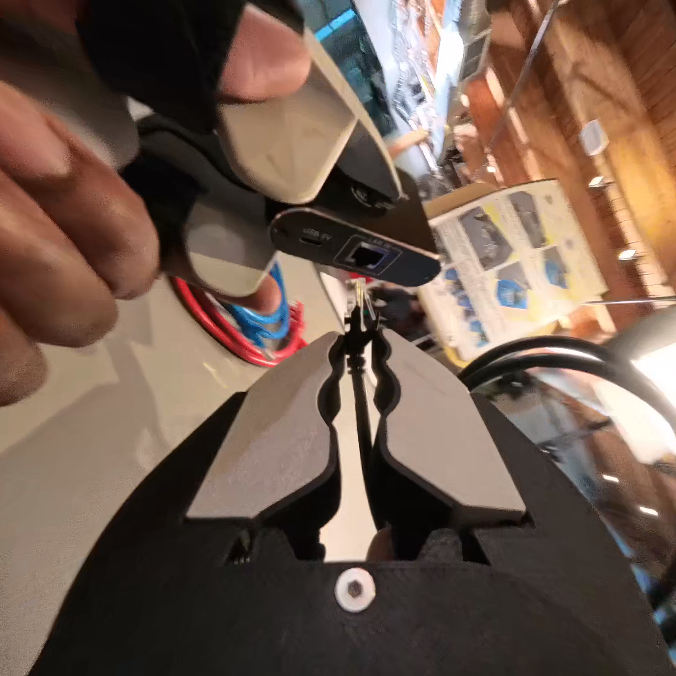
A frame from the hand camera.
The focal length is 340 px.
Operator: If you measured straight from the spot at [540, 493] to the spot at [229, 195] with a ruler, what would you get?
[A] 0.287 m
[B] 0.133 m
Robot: [B] 0.133 m
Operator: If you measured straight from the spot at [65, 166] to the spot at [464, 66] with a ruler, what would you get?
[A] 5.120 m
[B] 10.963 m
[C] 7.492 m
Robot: [A] 5.120 m
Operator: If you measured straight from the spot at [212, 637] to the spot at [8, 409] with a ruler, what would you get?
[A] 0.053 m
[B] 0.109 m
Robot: [B] 0.109 m
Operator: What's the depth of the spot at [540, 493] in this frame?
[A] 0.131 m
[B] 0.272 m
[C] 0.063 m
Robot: [C] 0.063 m
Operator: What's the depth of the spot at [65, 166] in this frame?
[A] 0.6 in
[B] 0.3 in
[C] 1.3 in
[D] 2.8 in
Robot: [D] 2.8 in
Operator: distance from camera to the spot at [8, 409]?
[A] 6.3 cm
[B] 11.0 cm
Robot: [B] 11.0 cm
